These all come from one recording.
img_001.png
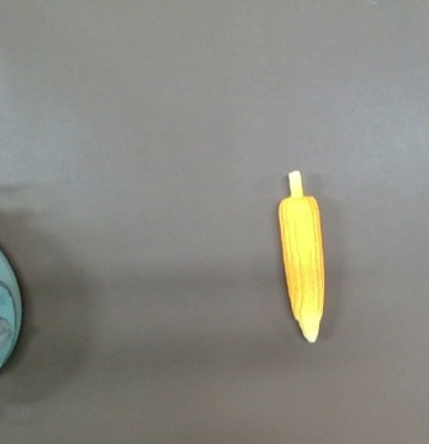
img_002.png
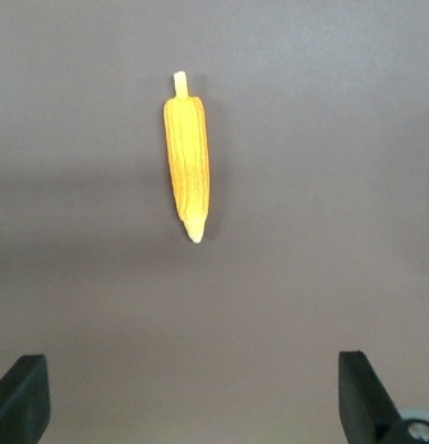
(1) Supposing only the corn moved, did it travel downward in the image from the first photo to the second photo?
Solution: no
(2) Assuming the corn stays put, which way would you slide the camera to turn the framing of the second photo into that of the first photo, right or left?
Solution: left
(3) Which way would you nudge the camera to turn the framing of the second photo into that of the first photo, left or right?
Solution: left
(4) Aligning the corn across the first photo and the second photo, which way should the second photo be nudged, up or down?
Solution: down
